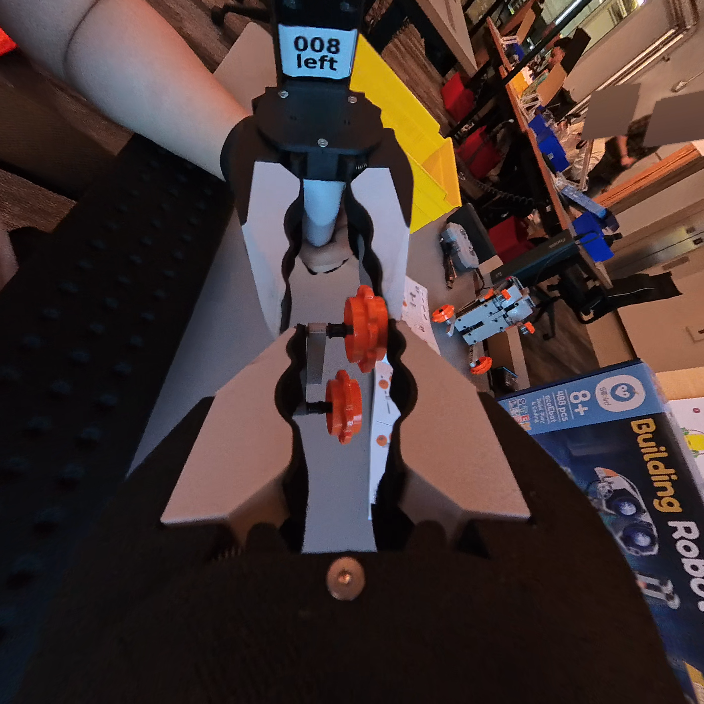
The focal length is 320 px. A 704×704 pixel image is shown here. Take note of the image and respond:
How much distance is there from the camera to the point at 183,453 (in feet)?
0.248

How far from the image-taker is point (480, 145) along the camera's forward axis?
3181 mm

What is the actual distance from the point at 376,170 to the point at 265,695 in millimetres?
202

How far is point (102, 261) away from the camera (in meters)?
0.229

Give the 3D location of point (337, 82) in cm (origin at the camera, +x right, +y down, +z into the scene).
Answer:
(-0.8, -15.9, 19.0)

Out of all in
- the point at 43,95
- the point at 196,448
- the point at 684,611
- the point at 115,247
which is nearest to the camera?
the point at 196,448

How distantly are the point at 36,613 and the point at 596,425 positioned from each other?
483mm

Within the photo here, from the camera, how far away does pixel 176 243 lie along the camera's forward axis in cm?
27.2

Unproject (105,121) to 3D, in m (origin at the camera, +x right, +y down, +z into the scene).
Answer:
(-0.810, -0.762, 1.065)

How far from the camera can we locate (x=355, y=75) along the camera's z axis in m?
0.553

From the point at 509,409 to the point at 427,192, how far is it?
0.356 meters

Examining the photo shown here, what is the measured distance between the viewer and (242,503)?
6.5 centimetres

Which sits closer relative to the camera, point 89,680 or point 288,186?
point 89,680

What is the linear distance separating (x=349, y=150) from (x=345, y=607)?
197 mm

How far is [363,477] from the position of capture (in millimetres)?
336

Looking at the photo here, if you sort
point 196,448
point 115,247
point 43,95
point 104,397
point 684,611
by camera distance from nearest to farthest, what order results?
1. point 196,448
2. point 104,397
3. point 115,247
4. point 684,611
5. point 43,95

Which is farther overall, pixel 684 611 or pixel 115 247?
pixel 684 611

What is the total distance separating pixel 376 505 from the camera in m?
0.331

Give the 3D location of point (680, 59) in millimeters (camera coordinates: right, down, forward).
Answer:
(4855, -4335, 4787)

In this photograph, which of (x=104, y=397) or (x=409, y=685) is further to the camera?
(x=104, y=397)

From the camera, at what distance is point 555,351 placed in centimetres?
324.4

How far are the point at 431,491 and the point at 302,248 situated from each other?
199 mm

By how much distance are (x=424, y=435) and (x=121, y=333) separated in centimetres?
22.5
